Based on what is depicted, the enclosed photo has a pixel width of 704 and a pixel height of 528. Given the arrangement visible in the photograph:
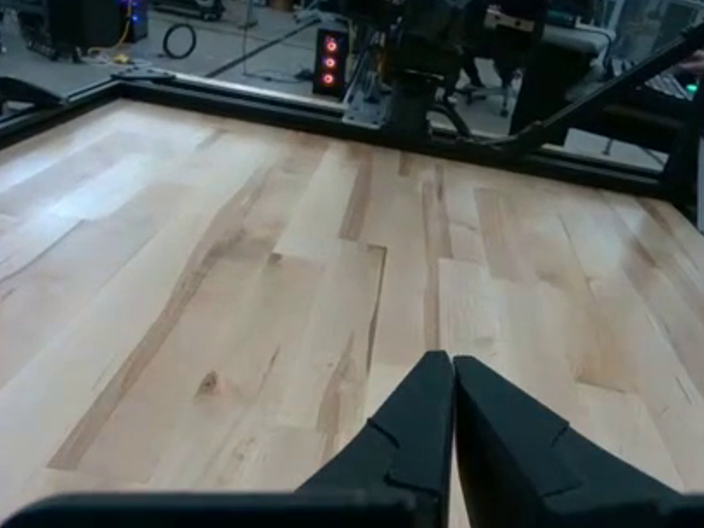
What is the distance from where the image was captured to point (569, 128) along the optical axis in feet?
2.340

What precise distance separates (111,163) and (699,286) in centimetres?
57.7

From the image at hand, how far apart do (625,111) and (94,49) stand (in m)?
3.703

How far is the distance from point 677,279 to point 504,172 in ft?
0.847

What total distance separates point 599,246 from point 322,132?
0.353 meters

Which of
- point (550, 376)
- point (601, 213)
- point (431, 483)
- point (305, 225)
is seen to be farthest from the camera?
point (601, 213)

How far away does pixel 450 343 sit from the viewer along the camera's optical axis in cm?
38.8

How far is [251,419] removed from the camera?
0.306m

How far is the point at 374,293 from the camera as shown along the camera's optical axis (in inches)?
16.91

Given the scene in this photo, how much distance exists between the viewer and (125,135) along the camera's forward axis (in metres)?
0.620

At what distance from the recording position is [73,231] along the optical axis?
1.476ft

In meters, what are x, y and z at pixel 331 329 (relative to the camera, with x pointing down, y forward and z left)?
(0.045, 0.385, 0.013)

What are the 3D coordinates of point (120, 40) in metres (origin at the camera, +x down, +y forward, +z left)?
(-1.421, 3.728, 1.466)

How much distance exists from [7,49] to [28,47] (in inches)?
5.13

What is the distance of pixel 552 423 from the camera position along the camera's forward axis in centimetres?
7.3

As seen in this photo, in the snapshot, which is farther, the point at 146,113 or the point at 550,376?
the point at 146,113

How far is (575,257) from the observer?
53.2 cm

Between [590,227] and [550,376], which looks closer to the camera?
[550,376]

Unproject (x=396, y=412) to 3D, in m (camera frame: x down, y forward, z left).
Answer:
(0.021, 0.078, -0.006)

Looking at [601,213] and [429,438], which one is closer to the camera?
[429,438]

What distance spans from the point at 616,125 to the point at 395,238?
1.470ft

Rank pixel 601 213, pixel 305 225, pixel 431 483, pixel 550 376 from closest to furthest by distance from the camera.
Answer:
pixel 431 483, pixel 550 376, pixel 305 225, pixel 601 213

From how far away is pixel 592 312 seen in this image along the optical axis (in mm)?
454
